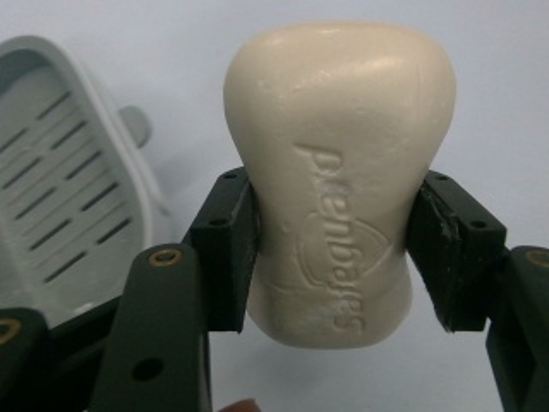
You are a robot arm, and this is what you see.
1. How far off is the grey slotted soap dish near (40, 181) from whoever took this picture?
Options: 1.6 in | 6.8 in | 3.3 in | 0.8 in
6.8 in
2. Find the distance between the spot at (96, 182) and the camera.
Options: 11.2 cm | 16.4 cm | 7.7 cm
16.4 cm
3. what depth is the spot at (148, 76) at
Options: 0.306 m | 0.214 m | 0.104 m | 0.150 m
0.214 m
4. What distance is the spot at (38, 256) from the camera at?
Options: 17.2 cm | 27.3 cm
17.2 cm
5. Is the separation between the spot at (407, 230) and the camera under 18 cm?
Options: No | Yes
Yes
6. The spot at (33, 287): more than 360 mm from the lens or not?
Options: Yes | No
No
